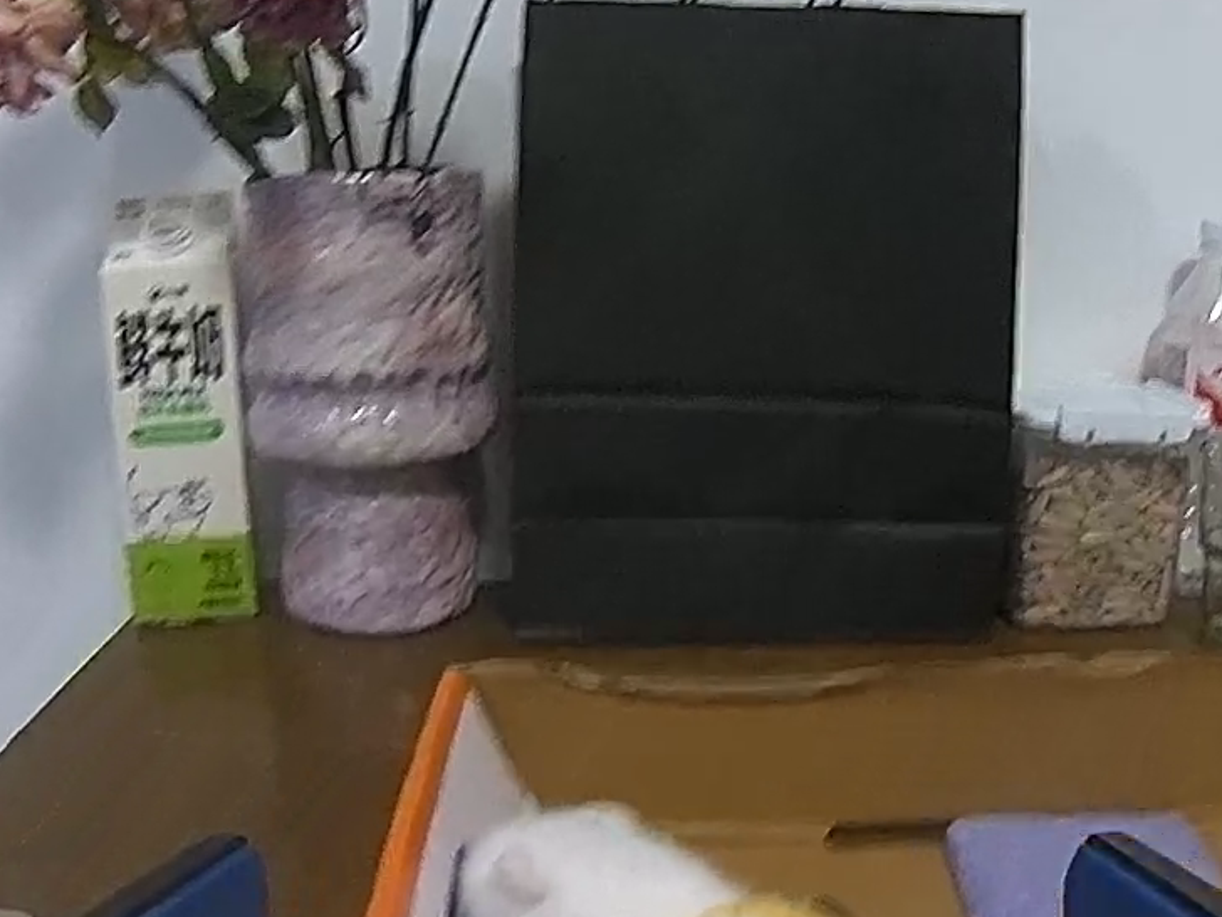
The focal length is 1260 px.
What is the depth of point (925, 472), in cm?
63.6
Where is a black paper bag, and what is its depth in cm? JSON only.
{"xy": [764, 319], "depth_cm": 61.9}
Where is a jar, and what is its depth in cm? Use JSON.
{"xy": [1100, 513], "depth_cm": 65.0}
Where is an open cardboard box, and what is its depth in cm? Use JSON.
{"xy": [412, 840], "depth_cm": 32.1}
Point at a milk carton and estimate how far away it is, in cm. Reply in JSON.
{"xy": [185, 420], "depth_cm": 64.0}
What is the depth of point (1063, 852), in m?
0.431
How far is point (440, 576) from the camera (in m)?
0.670
